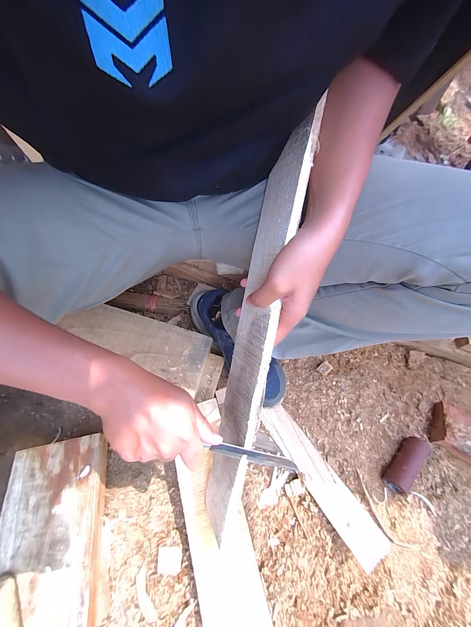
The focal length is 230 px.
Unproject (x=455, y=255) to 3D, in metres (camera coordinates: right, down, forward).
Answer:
(0.191, -0.050, 0.201)

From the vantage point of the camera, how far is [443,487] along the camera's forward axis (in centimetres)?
42.7

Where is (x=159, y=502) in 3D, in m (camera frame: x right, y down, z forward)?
(-0.136, 0.339, 0.416)

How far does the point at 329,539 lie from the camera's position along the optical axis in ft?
1.229

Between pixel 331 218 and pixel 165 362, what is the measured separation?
0.347 m

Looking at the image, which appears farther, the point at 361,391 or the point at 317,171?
the point at 361,391

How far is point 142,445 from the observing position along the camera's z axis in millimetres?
240

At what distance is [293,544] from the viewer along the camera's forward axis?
0.370m

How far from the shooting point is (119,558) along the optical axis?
1.237 ft

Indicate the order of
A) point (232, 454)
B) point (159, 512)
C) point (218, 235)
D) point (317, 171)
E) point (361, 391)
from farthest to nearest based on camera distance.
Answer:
point (361, 391)
point (159, 512)
point (218, 235)
point (232, 454)
point (317, 171)

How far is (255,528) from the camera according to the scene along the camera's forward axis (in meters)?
0.373

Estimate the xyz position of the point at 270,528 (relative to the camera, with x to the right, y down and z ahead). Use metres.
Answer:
(0.057, 0.348, 0.376)

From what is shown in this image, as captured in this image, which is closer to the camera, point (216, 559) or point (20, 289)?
point (20, 289)

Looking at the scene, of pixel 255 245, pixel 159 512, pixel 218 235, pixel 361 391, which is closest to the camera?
pixel 255 245

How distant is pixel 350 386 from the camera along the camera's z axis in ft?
1.695

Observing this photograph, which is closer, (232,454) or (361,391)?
(232,454)

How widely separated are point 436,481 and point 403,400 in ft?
0.477

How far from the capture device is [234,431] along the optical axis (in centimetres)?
31.1

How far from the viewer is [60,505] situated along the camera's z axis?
1.062 feet

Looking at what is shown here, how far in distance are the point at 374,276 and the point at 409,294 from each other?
38 mm

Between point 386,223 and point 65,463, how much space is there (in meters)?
0.528

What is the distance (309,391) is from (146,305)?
425 mm

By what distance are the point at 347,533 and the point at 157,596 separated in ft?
1.003
